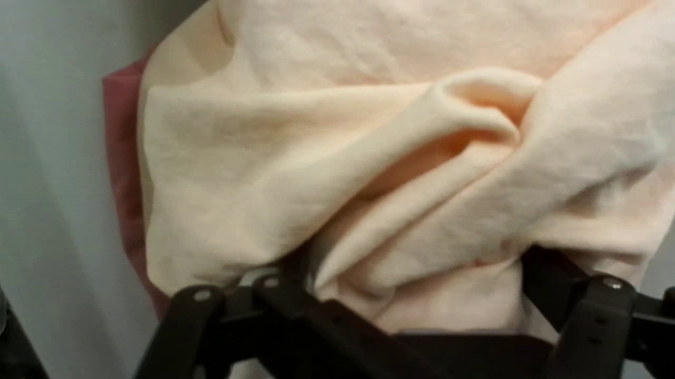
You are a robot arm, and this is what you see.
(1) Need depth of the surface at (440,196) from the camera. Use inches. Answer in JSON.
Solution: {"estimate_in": 4.3}
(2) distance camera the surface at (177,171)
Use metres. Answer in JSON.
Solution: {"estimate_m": 0.131}
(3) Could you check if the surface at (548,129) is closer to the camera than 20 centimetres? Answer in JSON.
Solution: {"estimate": true}
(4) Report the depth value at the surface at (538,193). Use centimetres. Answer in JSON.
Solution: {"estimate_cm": 10.4}
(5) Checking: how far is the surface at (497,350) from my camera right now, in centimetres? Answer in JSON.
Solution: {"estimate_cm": 9.0}
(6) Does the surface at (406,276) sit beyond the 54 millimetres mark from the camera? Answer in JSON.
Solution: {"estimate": true}
